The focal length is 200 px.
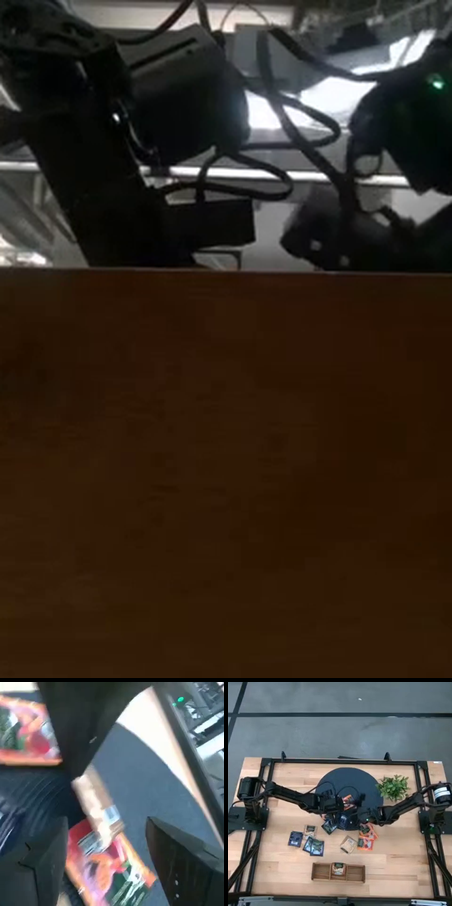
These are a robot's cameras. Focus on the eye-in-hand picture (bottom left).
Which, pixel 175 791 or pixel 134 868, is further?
pixel 175 791

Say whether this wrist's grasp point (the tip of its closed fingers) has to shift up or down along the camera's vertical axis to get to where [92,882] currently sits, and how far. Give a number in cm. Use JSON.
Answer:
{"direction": "down", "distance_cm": 4.2}

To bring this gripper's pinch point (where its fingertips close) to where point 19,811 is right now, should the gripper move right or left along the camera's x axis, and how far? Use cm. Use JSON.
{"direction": "left", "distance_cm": 5.4}

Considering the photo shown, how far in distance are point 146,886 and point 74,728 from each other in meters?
0.140

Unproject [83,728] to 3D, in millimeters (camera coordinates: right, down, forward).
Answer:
(-15, -34, 104)

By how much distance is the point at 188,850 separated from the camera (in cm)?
7.3

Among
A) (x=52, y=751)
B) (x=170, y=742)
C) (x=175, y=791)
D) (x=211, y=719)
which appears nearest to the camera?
(x=52, y=751)

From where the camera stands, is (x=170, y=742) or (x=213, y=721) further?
(x=213, y=721)

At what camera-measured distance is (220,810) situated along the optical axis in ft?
1.177

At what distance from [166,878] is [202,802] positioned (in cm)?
30.5

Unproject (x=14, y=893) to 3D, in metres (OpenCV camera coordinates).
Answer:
(-0.026, 0.027, 0.051)

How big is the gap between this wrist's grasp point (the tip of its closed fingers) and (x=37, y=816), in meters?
0.050

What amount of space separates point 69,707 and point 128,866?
0.128m

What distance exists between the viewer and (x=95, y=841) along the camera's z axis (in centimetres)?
15.4

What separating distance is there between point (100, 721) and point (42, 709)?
0.321 feet

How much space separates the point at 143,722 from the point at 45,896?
32.6 cm

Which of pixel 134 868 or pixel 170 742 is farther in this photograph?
pixel 170 742

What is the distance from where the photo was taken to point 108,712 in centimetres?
10.5

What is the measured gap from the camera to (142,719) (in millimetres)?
353

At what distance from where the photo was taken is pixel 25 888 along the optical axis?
0.059 meters

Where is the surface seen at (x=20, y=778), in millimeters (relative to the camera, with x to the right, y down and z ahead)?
(-64, -11, 134)

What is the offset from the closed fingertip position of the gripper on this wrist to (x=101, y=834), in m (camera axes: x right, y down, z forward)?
(-0.003, 0.012, 0.039)

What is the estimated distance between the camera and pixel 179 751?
16.03 inches

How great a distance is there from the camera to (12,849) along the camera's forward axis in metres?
0.062

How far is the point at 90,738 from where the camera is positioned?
0.111 metres

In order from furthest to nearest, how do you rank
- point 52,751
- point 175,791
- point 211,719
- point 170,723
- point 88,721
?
point 211,719
point 170,723
point 175,791
point 52,751
point 88,721

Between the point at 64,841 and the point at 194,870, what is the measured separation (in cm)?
5.9
